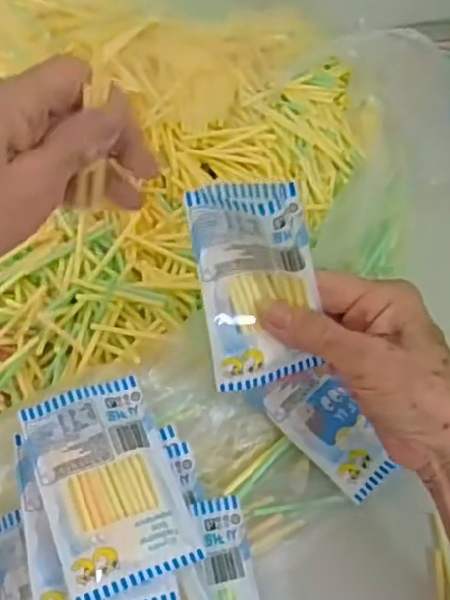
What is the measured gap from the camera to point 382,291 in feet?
1.10

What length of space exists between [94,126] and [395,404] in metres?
0.18

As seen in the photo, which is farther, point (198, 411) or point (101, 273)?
point (101, 273)

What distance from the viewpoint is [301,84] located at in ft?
1.74

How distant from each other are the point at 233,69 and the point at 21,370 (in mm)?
279

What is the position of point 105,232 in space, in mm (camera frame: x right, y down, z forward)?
(-82, -46, 479)

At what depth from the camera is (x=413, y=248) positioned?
48.7cm

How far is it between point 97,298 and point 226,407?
11.2cm

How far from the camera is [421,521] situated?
0.38 m

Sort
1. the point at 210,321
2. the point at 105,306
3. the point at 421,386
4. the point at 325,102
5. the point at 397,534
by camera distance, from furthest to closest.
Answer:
the point at 325,102 > the point at 105,306 > the point at 397,534 > the point at 210,321 > the point at 421,386

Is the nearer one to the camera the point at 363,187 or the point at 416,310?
the point at 416,310

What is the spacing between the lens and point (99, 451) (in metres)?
0.35

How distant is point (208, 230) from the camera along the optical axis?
0.33 m

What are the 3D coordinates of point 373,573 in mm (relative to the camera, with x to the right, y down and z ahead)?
(80, 146, 365)

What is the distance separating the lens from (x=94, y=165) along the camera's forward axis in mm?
328

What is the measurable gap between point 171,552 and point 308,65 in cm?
38.2

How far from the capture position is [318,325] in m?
0.33

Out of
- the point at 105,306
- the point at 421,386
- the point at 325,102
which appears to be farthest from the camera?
the point at 325,102

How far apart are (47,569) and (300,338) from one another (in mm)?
164

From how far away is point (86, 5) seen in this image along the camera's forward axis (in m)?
0.54

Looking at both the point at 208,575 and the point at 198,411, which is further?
the point at 198,411

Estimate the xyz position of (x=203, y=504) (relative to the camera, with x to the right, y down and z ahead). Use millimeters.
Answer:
(-11, 109, 366)

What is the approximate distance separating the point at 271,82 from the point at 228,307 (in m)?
0.26
